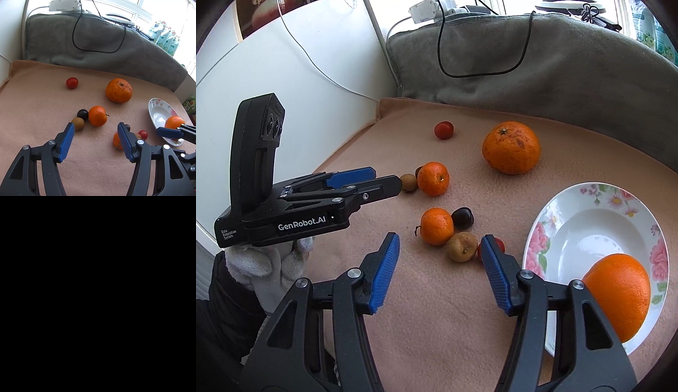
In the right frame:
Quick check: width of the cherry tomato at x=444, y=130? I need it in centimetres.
3.4 cm
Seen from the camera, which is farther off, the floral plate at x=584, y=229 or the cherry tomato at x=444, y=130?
the cherry tomato
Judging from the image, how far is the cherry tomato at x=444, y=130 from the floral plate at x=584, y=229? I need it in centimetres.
25.2 cm
